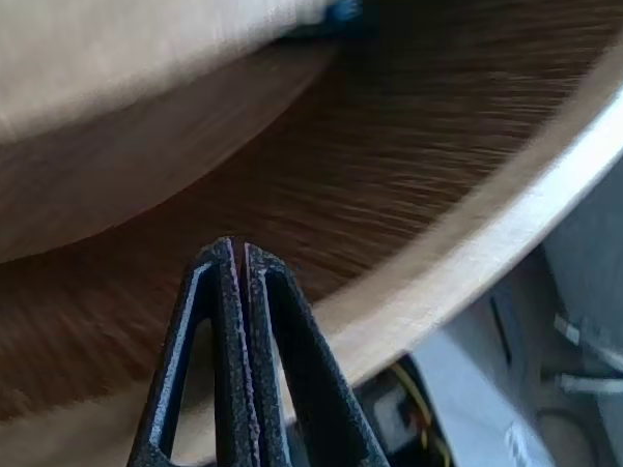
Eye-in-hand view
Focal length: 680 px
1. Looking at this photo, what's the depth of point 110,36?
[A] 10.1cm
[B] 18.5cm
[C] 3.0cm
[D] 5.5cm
A
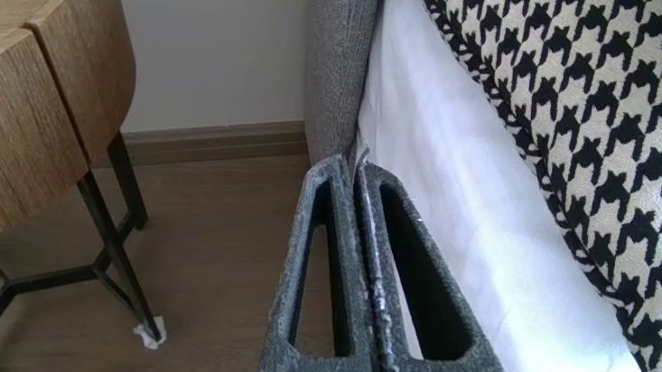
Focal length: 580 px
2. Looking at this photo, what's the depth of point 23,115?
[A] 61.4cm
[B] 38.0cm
B
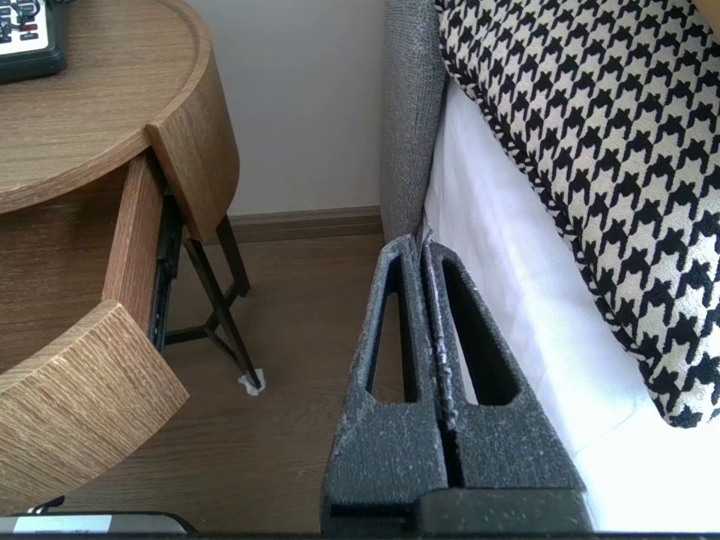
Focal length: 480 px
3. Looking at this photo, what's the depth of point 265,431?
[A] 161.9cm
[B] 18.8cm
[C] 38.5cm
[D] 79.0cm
D
